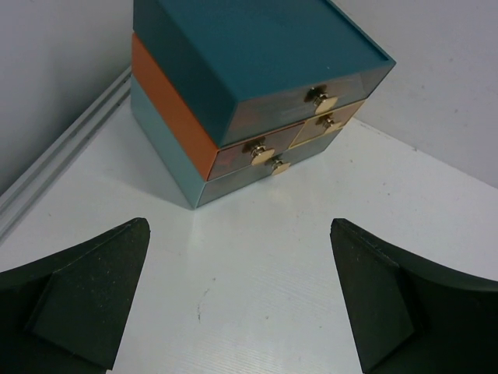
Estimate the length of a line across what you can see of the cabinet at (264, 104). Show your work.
Real size ≈ 39.7 cm
Edge pixels: (131, 104), (361, 104)
Apparent size = 361 − 131 = 230 px
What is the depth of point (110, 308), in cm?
11.0
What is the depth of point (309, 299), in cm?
46.9
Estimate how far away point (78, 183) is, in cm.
45.1
